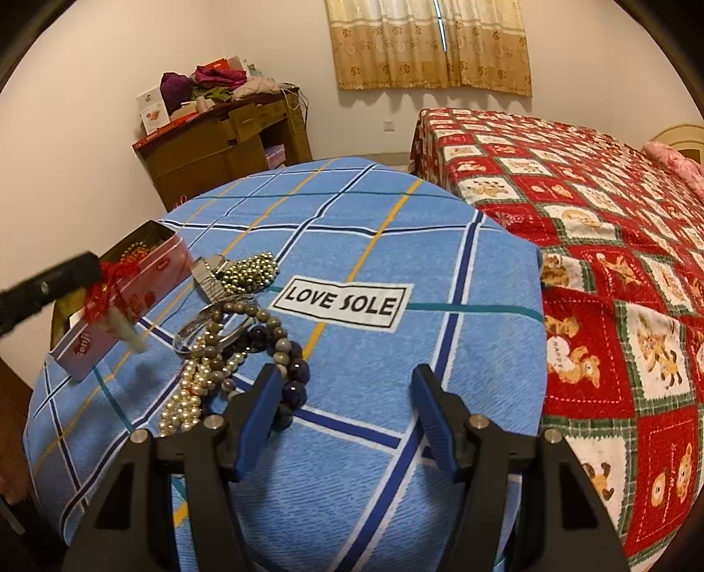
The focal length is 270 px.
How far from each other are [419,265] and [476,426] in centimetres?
12.2

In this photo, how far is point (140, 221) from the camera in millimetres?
1095

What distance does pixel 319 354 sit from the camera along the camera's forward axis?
0.510 feet

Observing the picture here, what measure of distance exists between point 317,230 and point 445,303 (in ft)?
0.490

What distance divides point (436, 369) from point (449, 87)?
221.5cm

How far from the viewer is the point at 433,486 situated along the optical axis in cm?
8.1

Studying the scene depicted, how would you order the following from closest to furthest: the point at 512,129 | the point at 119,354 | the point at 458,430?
the point at 458,430, the point at 119,354, the point at 512,129

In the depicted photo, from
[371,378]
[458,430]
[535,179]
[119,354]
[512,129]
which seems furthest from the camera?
[512,129]

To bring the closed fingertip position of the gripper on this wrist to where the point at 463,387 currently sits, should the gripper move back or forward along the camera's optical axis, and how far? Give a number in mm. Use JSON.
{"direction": "back", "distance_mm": 21}

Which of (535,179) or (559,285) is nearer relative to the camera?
(559,285)

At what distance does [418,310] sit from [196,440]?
0.127 meters

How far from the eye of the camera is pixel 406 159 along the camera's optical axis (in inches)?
77.56

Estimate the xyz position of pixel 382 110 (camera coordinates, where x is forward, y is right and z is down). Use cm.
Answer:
(169.9, 30.3, -146.7)

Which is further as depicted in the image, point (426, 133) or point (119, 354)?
point (426, 133)

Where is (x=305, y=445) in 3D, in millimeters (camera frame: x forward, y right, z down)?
(114, -18, 68)

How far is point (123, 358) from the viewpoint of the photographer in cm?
18.1

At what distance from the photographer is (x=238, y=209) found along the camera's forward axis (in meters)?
0.339

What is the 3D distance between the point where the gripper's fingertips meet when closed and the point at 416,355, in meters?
0.037

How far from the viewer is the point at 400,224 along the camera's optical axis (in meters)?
0.222

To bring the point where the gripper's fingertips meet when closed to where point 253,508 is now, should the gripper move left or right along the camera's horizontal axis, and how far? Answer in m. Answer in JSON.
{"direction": "left", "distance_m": 0.041}

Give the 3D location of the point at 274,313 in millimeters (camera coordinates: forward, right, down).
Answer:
(189, -49, 9)

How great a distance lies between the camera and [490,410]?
0.314 ft

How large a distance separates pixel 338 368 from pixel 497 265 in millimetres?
113

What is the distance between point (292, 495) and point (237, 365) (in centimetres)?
9.0

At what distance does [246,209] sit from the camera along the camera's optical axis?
33.4 centimetres

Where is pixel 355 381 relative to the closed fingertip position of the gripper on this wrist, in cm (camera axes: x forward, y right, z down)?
(0.5, 0.5, 0.5)

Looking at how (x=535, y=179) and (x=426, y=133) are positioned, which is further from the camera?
(x=426, y=133)
